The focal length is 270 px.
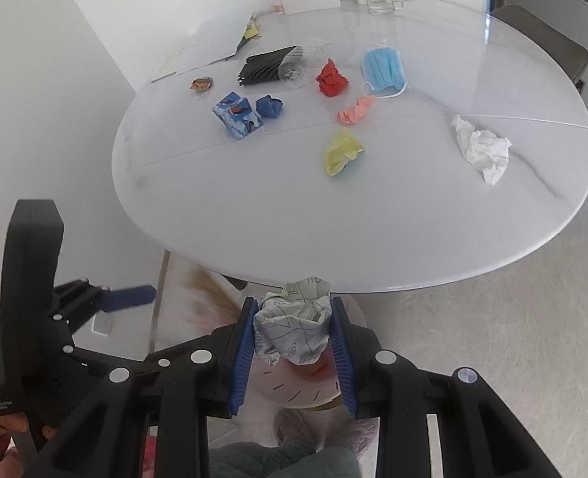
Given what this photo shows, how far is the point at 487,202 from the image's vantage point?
0.260 meters

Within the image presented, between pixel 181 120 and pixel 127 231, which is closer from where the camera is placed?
pixel 181 120

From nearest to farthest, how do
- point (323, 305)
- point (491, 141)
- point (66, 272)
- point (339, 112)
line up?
point (323, 305), point (491, 141), point (339, 112), point (66, 272)

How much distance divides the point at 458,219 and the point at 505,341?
2.928 feet

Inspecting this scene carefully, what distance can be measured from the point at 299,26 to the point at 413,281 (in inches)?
30.00

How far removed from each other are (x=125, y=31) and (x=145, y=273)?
1133 millimetres

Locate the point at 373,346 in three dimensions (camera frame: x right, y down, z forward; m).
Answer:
(0.027, 0.036, 0.084)

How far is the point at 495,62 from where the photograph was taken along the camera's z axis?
38.3 centimetres

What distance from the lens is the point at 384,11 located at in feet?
1.886

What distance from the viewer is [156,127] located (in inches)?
20.20

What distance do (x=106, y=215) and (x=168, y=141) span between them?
0.709m

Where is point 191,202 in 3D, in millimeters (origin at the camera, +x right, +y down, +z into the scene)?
(-146, -51, 369)

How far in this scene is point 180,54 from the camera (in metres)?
0.691

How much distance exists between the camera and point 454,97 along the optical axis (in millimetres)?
350

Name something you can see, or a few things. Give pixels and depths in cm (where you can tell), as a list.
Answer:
- tipped clear cup (299, 62)
- yellow wad (341, 150): 31.8 cm
- white table (359, 229): 28.7 cm
- crumpled printed paper (292, 326): 11.8 cm
- chair (560, 46)

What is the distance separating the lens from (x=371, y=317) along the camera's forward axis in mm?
951

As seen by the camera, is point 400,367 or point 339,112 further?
point 339,112

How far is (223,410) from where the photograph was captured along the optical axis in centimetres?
6.5
